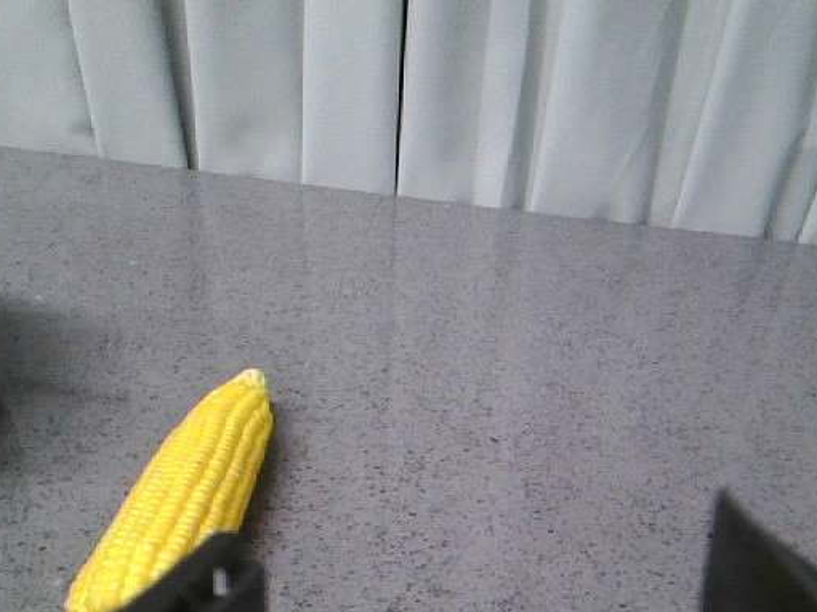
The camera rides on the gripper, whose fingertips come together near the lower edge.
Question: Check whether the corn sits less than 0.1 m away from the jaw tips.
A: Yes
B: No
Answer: B: No

